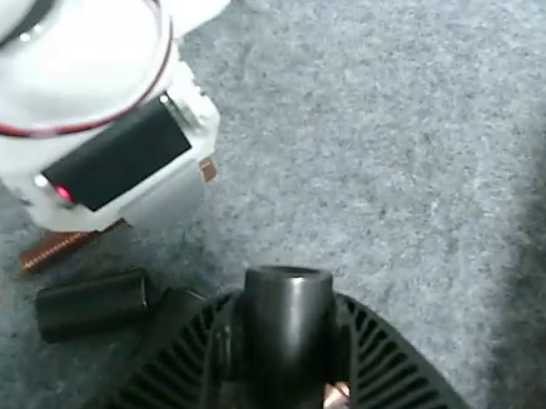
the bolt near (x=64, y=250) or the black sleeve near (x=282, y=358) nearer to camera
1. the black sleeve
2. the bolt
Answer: 1
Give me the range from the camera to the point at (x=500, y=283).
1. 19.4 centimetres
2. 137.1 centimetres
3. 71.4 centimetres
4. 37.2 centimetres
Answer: 1
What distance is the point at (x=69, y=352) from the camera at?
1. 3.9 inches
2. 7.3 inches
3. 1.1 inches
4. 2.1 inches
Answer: 2
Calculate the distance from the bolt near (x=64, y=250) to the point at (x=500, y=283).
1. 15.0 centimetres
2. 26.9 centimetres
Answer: 1
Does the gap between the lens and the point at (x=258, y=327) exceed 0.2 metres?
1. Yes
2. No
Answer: 2
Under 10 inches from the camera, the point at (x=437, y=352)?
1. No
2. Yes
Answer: 2
